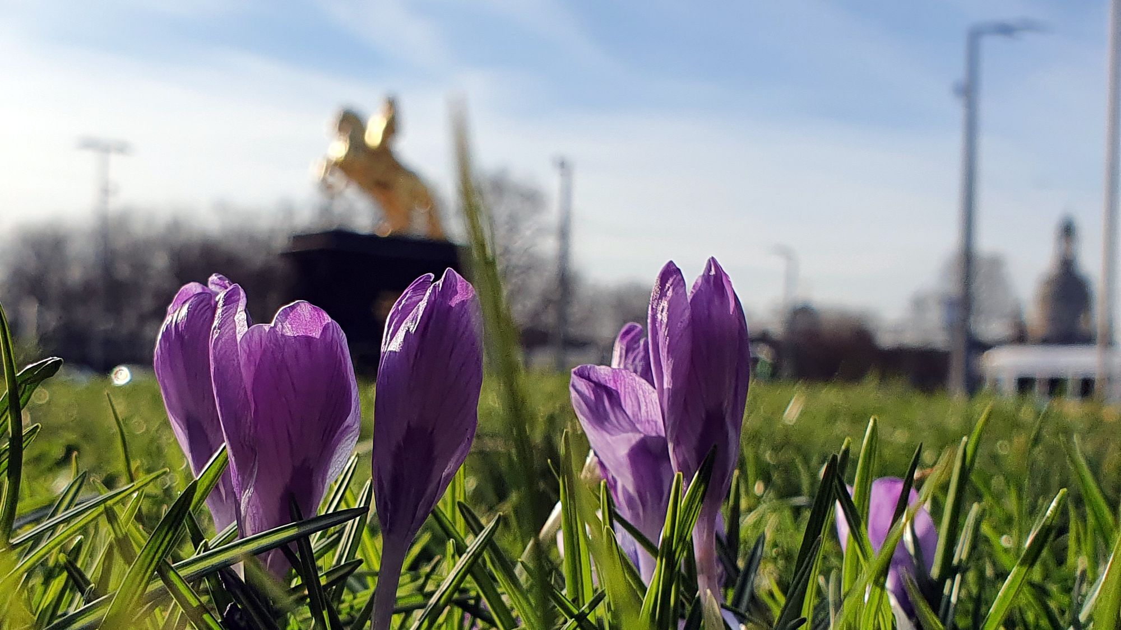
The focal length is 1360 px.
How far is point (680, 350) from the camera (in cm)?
32.1
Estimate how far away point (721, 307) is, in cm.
32.1
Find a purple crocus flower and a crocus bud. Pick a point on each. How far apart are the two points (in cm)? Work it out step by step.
Purple crocus flower: at (671, 404), depth ~ 32.2 cm
Crocus bud: at (422, 414), depth ~ 31.7 cm
Offset across the image ~ 5.9 cm
Depth offset = 32.2 - 31.7 = 0.5 cm
Total distance = sqrt(offset across the image**2 + depth offset**2) = sqrt(5.9**2 + 0.5**2) = 5.9 cm
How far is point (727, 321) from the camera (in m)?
0.32
